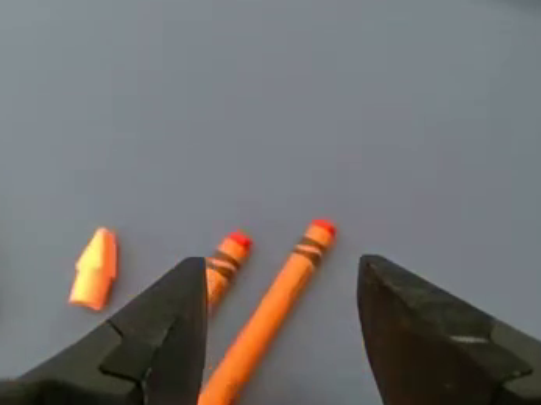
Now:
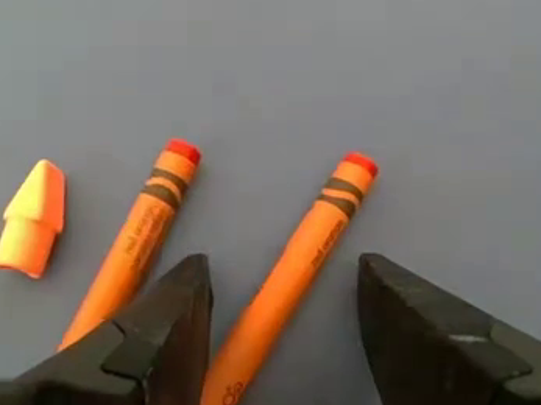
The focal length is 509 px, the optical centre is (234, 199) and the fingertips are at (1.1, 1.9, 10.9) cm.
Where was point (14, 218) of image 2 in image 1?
[84, 268]
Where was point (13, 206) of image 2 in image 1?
[82, 260]
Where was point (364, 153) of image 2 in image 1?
[326, 219]
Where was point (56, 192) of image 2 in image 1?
[111, 250]
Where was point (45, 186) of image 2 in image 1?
[104, 245]
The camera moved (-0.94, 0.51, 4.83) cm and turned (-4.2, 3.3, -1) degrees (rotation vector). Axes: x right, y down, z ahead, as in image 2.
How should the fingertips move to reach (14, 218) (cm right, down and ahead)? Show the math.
Match in image 1: (84, 268)
Lens distortion: small
Corrected for the turn = (84, 268) rotated by (4.2, -3.3, 1) degrees = (52, 228)
Parallax in x = 52 − 14 = 38 px
Pixels from centre = 52 − 234 = -182 px
Depth = (focal length × move right − pixels from centre × move ahead) ÷ parallax = (509 × (-0.94) − (-182) × 4.83) ÷ 38 = (-478.46 − (-879.06)) ÷ 38 = 400.6 ÷ 38 = 10.5 cm
Right of the camera = (x − centre x) × depth ÷ focal length = (14 − 234) × 10.5 ÷ 509 = -4.5 cm
Down from the camera = (y − centre y) × depth ÷ focal length = (218 − 199) × 10.5 ÷ 509 = 0.4 cm
Offset = (right, down, depth) − fingertips = (-4.5, 0.4, 10.5) − (1.1, 1.9, 10.9) = (-5.6, -1.5, -0.4) cm
If I closed now, would that point be between the fingertips? no
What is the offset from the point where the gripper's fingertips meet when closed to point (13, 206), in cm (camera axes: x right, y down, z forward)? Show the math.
Match in image 1: (82, 260)
Lens distortion: small
Corrected for the turn = (82, 260) rotated by (4.2, -3.3, 1) degrees = (50, 220)
Parallax in x = 50 − 13 = 37 px
Pixels from centre = 50 − 234 = -184 px
Depth = (focal length × move right − pixels from centre × move ahead) ÷ parallax = (509 × (-0.94) − (-184) × 4.83) ÷ 37 = (-478.46 − (-888.72)) ÷ 37 = 410.26 ÷ 37 = 11.1 cm
Right of the camera = (x − centre x) × depth ÷ focal length = (13 − 234) × 11.1 ÷ 509 = -4.8 cm
Down from the camera = (y − centre y) × depth ÷ focal length = (206 − 199) × 11.1 ÷ 509 = 0.2 cm
Offset = (right, down, depth) − fingertips = (-4.8, 0.2, 11.1) − (1.1, 1.9, 10.9) = (-5.9, -1.7, 0.2) cm
If I closed now, would that point be between the fingertips? no
